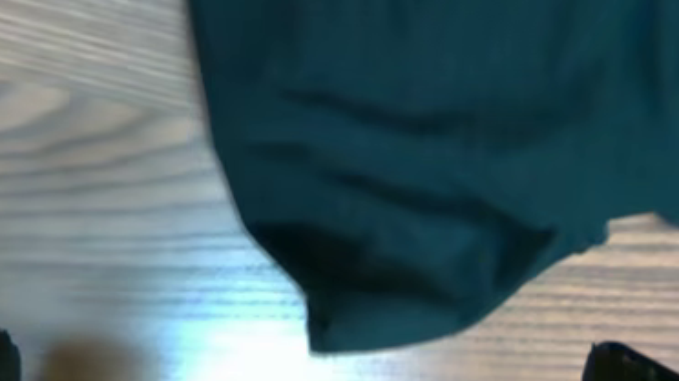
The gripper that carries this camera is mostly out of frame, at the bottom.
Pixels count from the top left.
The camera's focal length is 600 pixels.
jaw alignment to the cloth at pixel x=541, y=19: 10 cm right, 1 cm up
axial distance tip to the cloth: 18 cm
